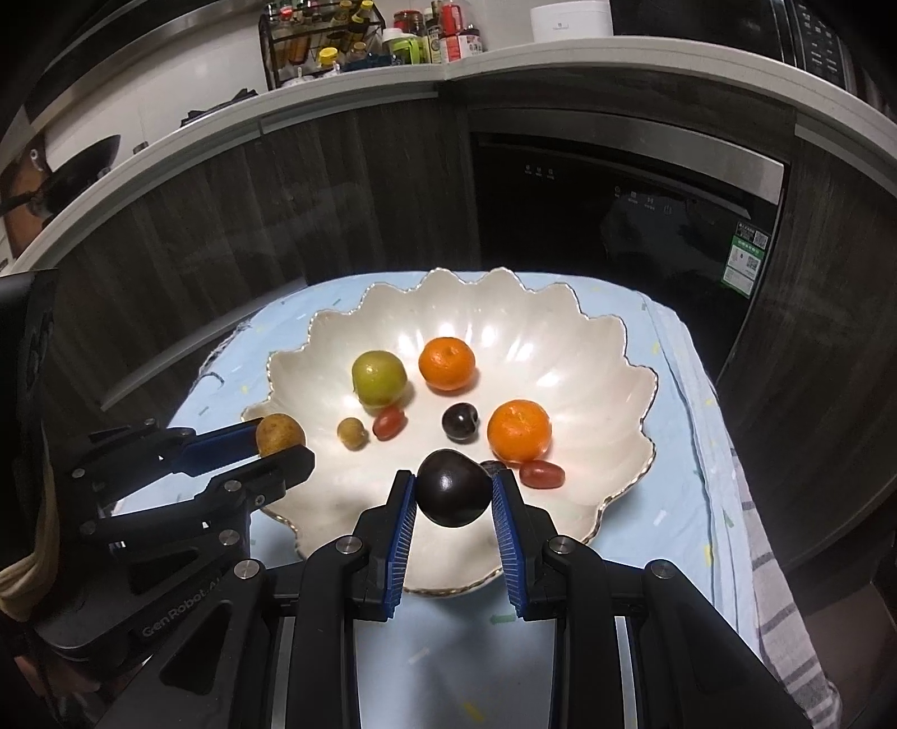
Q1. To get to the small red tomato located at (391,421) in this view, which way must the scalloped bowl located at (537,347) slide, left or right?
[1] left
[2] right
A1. [1] left

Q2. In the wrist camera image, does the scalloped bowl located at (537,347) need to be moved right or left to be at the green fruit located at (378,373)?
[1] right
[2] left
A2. [2] left

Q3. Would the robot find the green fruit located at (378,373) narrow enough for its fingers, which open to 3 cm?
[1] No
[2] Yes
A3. [1] No

